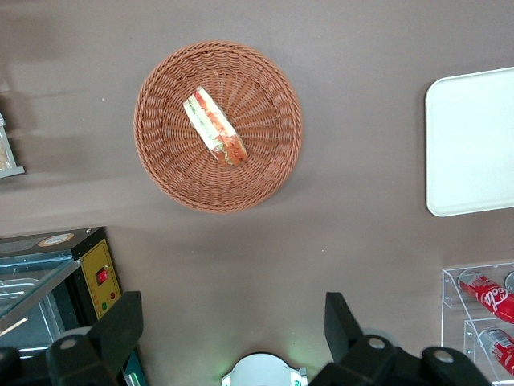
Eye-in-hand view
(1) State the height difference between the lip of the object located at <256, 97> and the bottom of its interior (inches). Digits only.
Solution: 1.8
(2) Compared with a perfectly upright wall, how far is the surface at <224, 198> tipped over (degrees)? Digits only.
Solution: 35
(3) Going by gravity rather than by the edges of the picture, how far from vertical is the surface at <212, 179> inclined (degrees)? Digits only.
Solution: 82
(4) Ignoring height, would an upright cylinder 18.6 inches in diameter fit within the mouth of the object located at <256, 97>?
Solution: Nope
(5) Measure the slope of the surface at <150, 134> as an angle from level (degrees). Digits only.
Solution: 62
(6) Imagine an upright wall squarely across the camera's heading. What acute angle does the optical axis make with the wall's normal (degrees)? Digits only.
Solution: 75
